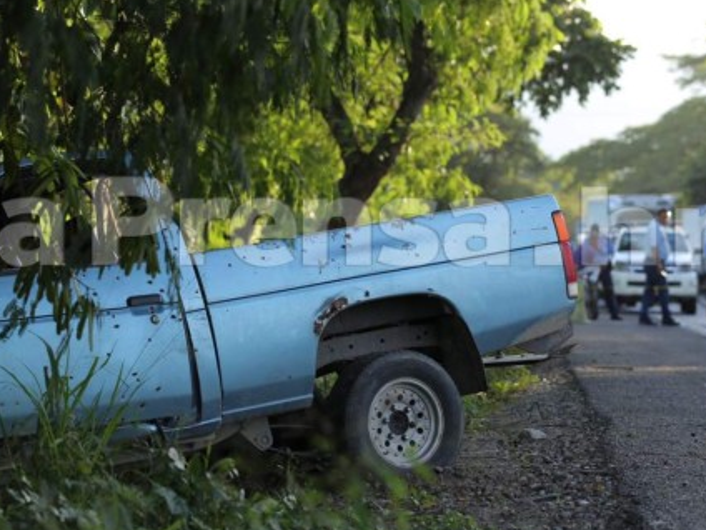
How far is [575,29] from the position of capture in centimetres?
2711

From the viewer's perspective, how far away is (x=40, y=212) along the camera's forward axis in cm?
650

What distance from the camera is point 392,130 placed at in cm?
1757

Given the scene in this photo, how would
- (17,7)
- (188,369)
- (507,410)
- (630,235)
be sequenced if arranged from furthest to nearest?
(630,235) → (507,410) → (188,369) → (17,7)

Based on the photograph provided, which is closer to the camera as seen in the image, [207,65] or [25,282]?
[207,65]

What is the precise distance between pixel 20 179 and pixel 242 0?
2409mm

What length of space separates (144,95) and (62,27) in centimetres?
56

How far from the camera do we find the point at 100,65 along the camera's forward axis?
562 cm

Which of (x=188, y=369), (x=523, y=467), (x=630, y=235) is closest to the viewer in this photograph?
(x=188, y=369)

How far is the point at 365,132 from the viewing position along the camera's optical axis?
1798cm

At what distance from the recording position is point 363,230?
782cm

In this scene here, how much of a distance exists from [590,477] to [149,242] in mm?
3111

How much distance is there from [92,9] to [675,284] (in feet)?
84.1

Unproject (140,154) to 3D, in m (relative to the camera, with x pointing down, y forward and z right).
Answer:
(-0.41, 5.55, -0.78)

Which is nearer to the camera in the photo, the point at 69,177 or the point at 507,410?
the point at 69,177

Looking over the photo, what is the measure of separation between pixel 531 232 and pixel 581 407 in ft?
10.7

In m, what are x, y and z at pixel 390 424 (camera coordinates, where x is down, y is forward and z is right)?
(0.83, 7.88, 0.19)

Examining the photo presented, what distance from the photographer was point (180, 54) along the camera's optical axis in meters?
5.10

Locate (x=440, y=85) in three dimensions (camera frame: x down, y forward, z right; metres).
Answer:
(-2.19, 18.52, 1.07)

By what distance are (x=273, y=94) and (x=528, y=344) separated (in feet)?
11.0

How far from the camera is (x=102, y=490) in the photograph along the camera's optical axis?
615cm

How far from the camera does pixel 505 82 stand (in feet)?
57.6

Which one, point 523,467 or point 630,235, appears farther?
point 630,235
